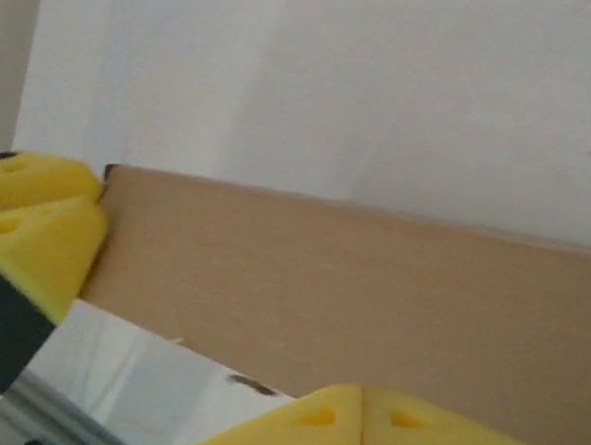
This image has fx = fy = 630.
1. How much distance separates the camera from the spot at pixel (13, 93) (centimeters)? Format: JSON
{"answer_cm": 73.0}
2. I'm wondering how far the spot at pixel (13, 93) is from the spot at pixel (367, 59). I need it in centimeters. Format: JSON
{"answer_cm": 51.0}
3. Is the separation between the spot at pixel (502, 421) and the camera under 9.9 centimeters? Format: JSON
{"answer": false}
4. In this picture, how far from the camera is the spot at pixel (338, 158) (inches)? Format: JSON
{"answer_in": 15.0}
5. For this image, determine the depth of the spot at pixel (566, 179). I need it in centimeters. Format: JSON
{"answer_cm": 28.8}
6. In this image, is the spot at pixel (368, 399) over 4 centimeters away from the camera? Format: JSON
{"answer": true}
